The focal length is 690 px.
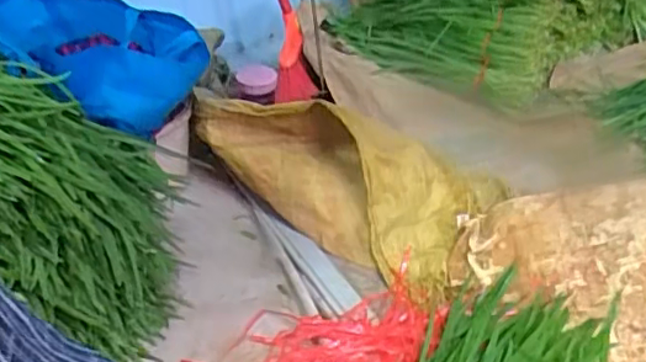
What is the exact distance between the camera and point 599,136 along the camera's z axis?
123.6 centimetres

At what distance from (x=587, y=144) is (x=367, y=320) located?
555 millimetres

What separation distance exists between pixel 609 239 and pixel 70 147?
28.87 inches

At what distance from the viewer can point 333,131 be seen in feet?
3.40

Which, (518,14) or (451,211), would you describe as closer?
(451,211)

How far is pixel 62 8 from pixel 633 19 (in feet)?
3.81

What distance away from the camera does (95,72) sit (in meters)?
0.97

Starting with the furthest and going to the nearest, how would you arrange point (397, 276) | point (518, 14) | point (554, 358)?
1. point (518, 14)
2. point (397, 276)
3. point (554, 358)

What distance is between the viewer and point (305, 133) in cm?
105.5

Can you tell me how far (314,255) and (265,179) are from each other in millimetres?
145

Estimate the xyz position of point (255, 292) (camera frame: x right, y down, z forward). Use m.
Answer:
(-0.098, 0.162, 1.005)

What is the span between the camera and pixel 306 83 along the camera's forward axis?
124.4 cm

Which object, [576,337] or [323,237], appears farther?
[323,237]

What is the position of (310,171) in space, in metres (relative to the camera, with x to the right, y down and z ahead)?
(-0.020, -0.015, 1.093)

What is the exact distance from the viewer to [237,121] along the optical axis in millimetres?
1082

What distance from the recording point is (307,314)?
3.147 feet

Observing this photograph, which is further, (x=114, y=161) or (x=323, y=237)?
(x=323, y=237)

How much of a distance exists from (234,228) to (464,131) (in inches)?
16.28

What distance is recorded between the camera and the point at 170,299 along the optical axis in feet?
3.35

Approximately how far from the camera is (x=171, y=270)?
1.00 m

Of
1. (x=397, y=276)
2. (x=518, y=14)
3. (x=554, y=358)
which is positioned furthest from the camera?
(x=518, y=14)

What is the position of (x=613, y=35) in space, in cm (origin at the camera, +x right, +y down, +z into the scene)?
(60.4, -30.4, 143.6)

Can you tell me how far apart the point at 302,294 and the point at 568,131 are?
2.053 feet
